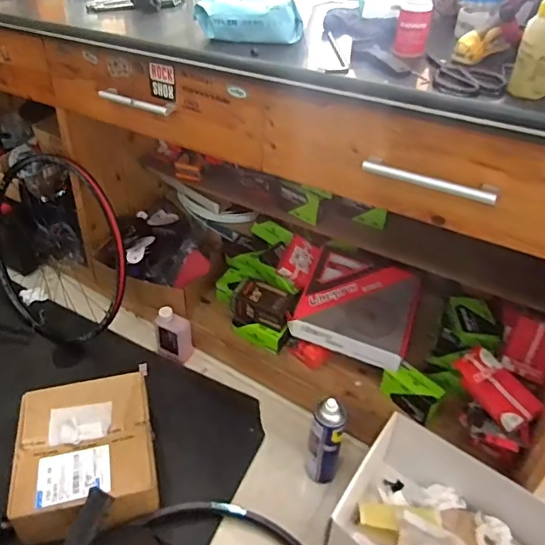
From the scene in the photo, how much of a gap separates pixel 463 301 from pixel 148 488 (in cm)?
80.6

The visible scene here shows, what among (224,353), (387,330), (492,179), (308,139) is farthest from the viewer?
(224,353)

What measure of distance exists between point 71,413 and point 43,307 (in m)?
0.46

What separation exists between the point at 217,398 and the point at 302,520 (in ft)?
1.04

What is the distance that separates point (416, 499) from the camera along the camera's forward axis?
1175mm

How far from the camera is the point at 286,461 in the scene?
3.938 ft

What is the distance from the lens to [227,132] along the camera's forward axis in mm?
887

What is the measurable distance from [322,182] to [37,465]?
0.80m

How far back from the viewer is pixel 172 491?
1.12m

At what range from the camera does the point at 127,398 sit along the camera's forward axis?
44.69 inches

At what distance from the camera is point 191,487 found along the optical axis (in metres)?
1.12

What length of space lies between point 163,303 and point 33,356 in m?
0.41

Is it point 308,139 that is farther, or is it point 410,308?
point 410,308

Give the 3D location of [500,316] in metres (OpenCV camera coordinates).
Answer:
(0.495, 0.082, 1.222)

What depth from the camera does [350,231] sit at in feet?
4.05

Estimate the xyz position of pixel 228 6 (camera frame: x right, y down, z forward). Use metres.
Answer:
(-0.072, -0.445, 0.763)

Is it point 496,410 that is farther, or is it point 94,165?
point 94,165

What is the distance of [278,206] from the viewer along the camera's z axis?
1.29m

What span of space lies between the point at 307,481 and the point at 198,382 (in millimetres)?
342

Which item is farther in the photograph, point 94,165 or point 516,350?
point 94,165

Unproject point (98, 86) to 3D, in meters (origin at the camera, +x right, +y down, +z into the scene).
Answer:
(-0.386, -0.412, 1.005)

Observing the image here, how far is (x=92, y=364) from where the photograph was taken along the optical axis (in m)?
1.41

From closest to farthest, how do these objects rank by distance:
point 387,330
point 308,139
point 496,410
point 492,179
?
point 492,179 < point 308,139 < point 496,410 < point 387,330
